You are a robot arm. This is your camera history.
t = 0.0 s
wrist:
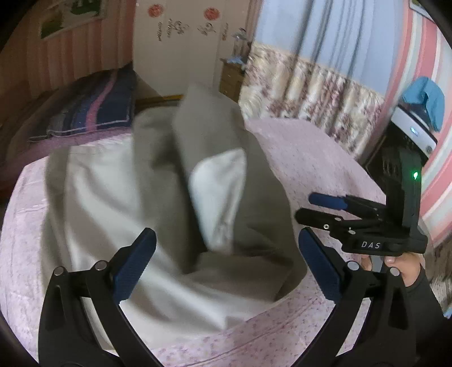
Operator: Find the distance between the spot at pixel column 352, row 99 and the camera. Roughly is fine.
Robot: The depth is 0.55 m.
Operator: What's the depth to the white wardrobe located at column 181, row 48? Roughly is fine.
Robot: The white wardrobe located at column 181, row 48 sits about 1.78 m away.
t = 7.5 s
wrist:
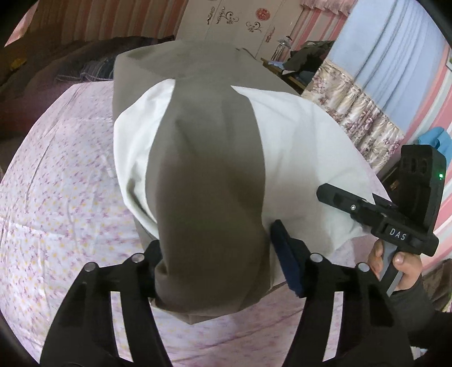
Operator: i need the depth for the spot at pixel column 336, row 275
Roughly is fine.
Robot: Its depth is about 0.06 m.
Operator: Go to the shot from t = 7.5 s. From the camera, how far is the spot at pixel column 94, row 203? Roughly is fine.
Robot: 0.14 m, roughly.
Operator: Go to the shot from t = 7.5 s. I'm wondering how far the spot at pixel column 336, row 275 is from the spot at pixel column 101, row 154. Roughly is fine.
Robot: My estimate is 0.25 m.
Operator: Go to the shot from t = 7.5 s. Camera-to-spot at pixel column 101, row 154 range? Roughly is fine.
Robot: I'd say 0.17 m.
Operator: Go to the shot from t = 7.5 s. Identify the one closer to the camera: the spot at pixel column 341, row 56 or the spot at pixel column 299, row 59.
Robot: Looks like the spot at pixel column 341, row 56.
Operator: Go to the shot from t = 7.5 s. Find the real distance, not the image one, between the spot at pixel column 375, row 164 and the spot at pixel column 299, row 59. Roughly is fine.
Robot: Just about 1.22 m.
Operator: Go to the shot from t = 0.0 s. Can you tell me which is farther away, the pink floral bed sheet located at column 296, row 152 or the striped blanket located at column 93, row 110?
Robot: The striped blanket, by depth.
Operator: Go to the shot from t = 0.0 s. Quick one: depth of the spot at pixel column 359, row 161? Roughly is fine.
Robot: Maybe 0.77 m.
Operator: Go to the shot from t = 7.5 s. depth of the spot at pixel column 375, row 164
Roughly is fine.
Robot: It's roughly 0.76 m from the lens.
